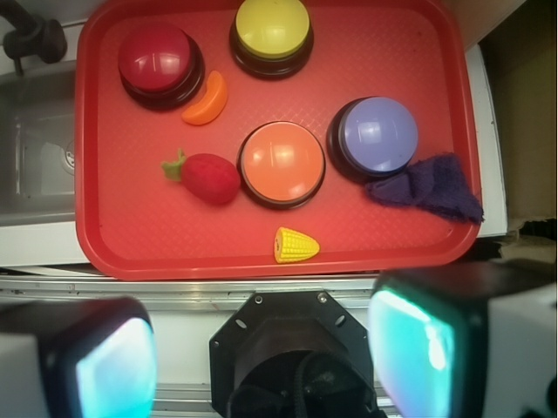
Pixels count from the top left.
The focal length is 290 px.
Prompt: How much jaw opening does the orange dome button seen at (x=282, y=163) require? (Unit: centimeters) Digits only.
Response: 7.7

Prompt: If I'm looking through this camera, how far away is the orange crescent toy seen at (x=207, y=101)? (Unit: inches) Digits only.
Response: 10.8

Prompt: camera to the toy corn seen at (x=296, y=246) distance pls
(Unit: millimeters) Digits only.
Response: 266

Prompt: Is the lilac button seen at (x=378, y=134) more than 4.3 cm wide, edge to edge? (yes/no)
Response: yes

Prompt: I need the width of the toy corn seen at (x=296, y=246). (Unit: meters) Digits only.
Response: 0.029

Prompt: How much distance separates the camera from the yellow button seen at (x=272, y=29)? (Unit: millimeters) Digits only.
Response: 260

